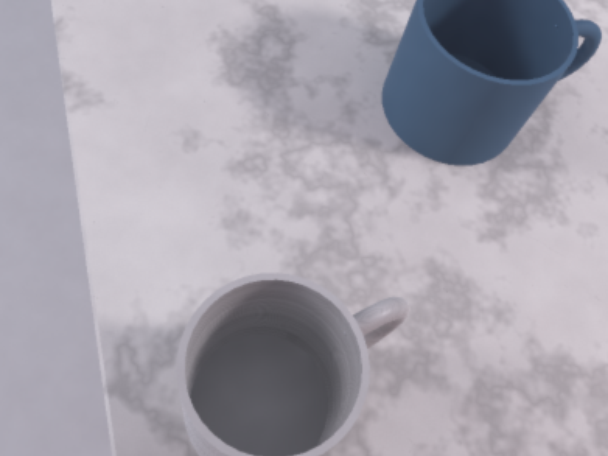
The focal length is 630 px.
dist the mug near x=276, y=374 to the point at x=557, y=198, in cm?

20.8

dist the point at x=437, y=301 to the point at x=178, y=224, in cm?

15.0

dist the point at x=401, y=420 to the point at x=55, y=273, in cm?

92.2

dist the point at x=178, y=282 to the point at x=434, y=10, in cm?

22.4

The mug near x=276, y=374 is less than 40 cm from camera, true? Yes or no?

Yes

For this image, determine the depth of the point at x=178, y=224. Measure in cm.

35.0

